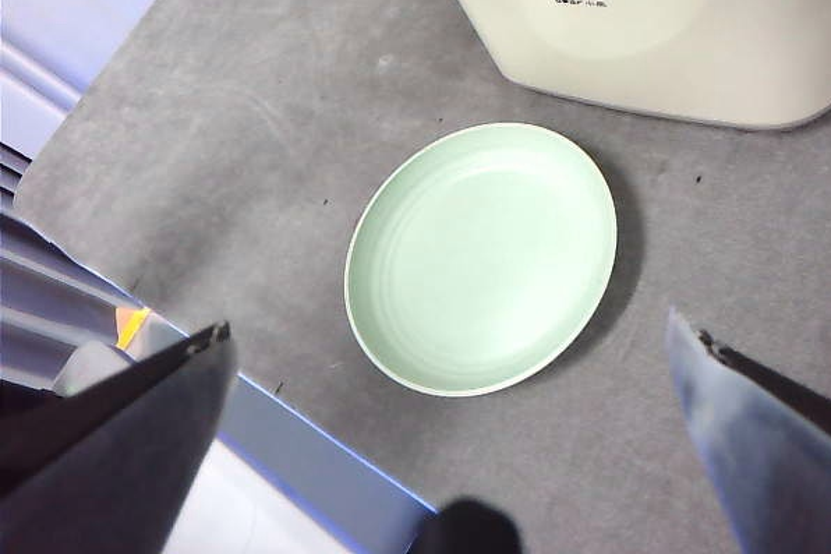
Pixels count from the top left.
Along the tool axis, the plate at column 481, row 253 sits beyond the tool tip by 284 mm.
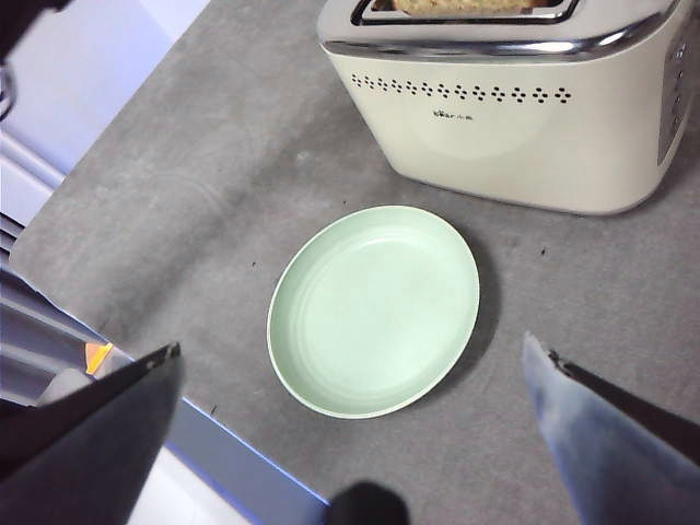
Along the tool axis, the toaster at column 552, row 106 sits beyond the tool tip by 204 mm.
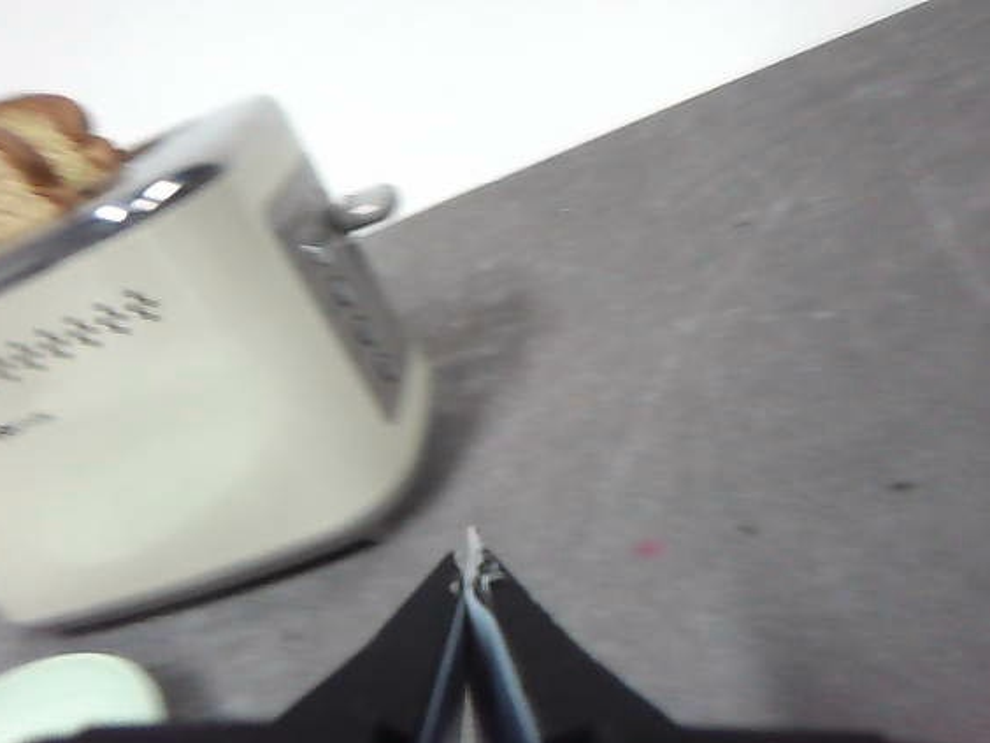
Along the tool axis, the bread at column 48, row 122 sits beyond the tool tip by 255 mm.
